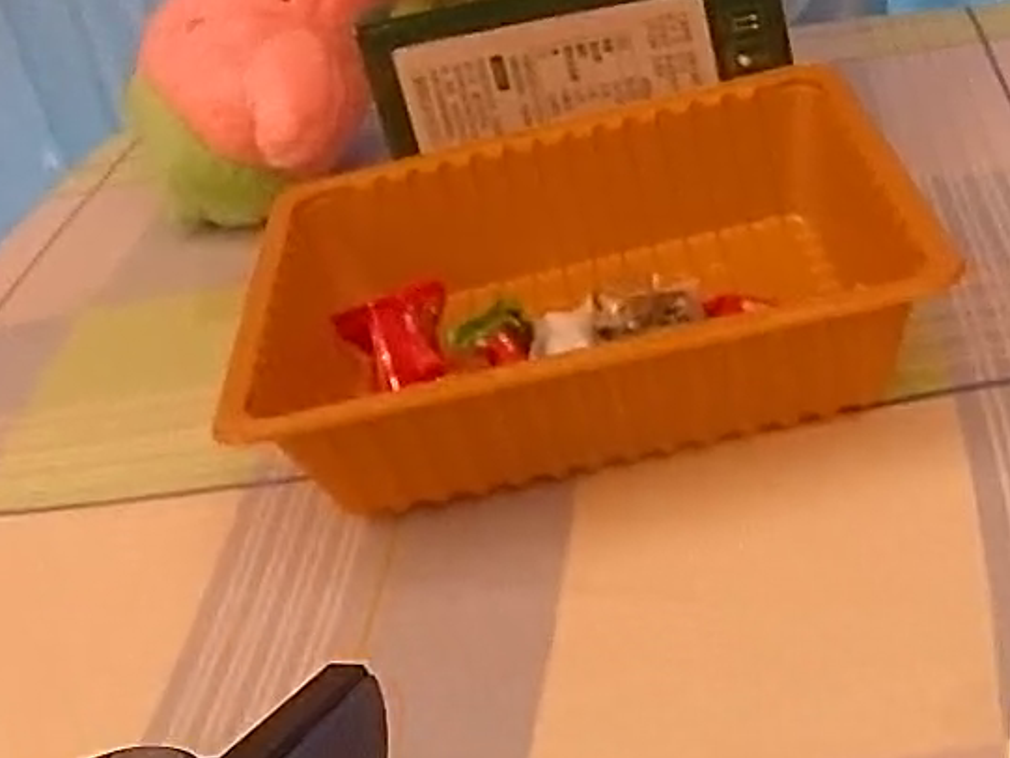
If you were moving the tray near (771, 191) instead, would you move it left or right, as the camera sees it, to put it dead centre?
left

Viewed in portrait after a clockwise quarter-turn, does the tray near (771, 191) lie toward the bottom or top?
bottom

